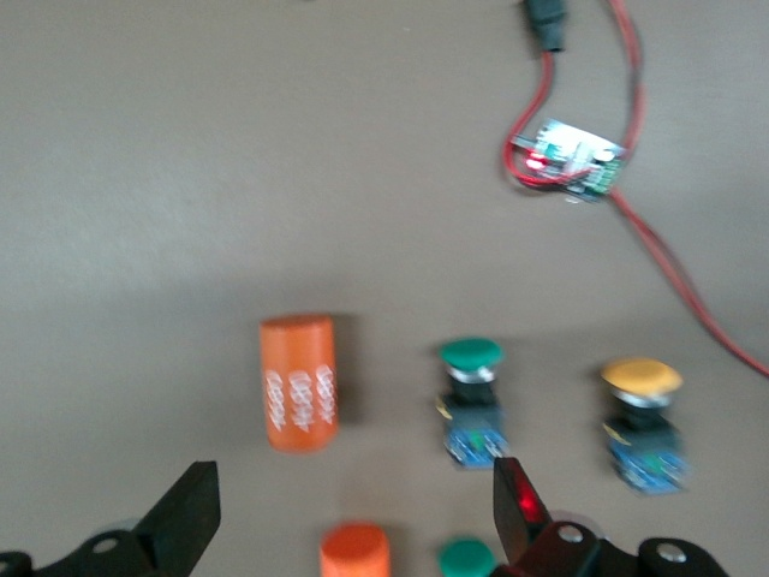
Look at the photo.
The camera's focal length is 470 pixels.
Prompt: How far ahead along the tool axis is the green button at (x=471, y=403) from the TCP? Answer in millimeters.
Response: The green button at (x=471, y=403): 133 mm.

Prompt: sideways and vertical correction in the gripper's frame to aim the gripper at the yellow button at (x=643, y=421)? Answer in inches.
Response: Go 6.6 in to the right and 1.1 in down.

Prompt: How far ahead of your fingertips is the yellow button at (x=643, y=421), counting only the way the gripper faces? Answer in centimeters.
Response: Something like 12.1 cm.

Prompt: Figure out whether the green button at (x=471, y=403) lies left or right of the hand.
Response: Right.

